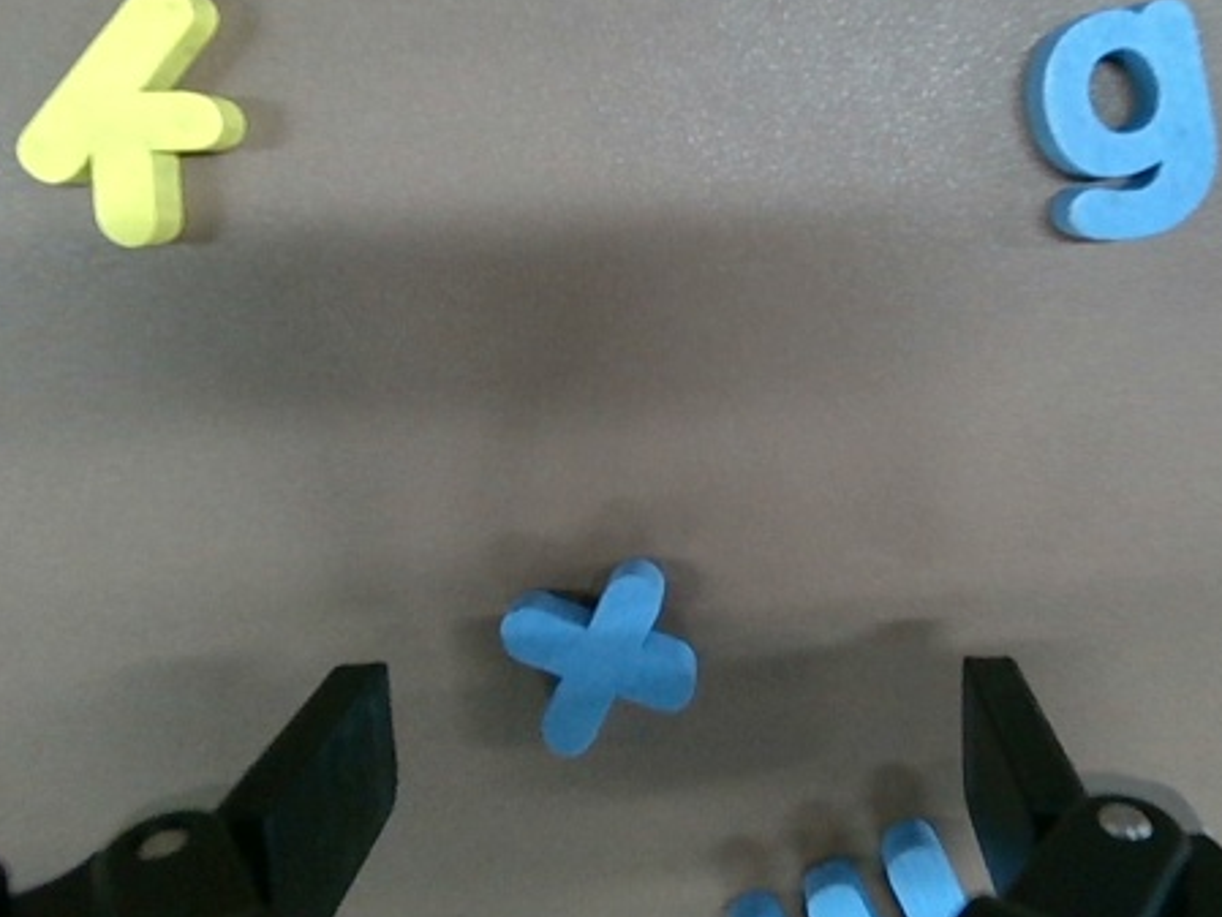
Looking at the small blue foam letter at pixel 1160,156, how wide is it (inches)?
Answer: Close to 1.0in.
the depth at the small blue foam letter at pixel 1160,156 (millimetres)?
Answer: The small blue foam letter at pixel 1160,156 sits about 149mm away.
